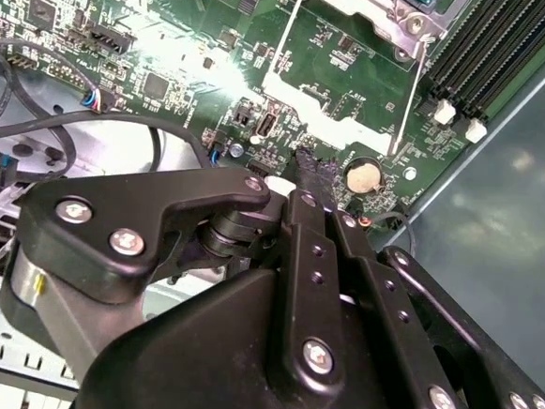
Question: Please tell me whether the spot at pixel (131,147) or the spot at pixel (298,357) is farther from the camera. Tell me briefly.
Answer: The spot at pixel (131,147) lies farther out.

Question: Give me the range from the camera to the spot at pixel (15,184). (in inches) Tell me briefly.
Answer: Around 8.2 inches.

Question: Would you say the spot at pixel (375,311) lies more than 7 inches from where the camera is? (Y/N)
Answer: N

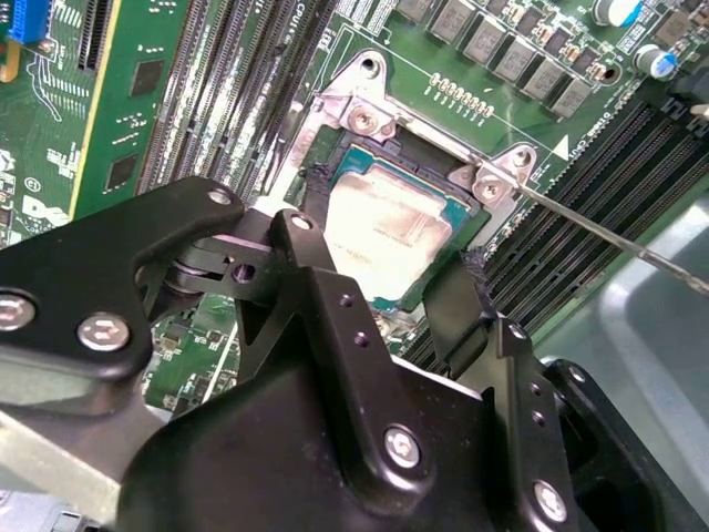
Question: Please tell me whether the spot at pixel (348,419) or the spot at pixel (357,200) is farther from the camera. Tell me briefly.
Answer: The spot at pixel (357,200) lies farther out.

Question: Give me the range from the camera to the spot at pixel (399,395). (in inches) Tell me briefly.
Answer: Around 2.8 inches.

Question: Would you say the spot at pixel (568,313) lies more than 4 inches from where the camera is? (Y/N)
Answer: Y

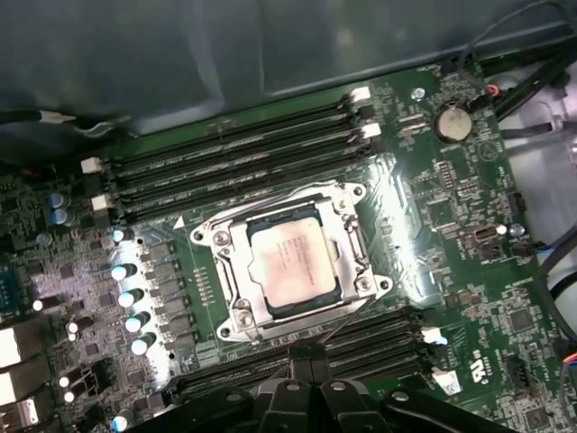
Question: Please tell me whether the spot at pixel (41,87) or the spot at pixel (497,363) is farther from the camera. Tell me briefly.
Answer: The spot at pixel (497,363) lies farther out.

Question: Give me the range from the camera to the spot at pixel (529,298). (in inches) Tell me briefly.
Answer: Around 8.4 inches.

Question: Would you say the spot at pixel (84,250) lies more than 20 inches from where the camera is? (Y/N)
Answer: N

